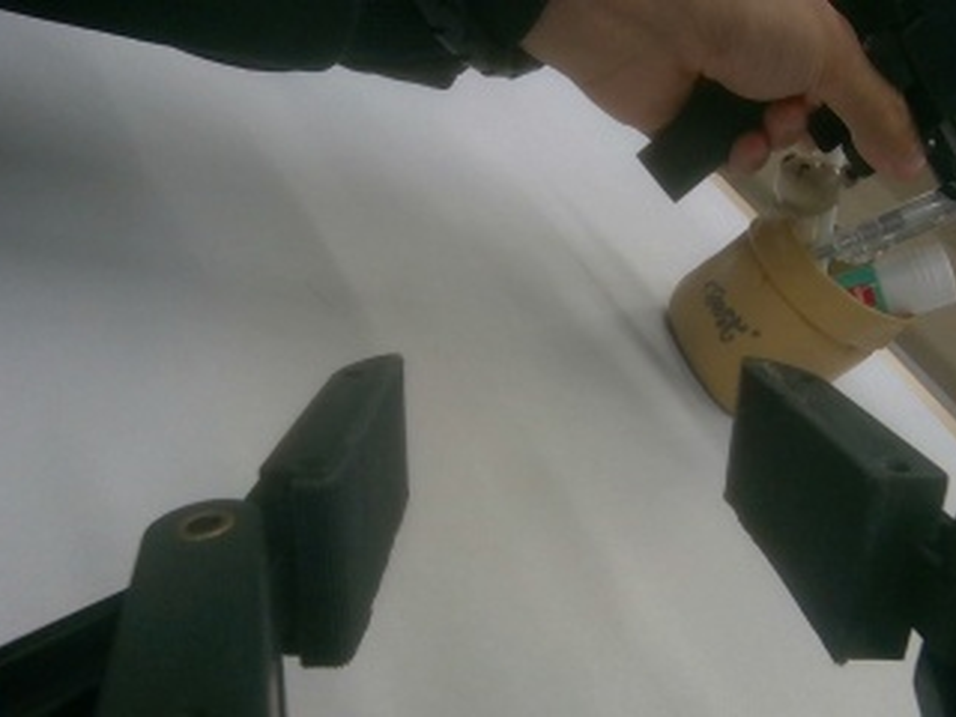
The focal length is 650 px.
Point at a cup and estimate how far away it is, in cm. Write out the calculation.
Position in the image: (760, 306)
Opposite edges: (699, 381), (826, 278)
Span in pixels = sqrt((826 - 699)**2 + (381 - 278)**2) = 164 px
Actual span ~ 7.1 cm
Depth = focal length * actual span / span in pixels = 650 * 7.1 / 164 = 28.1 cm
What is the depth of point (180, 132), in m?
0.242
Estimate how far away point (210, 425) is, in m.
0.170
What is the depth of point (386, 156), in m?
0.302
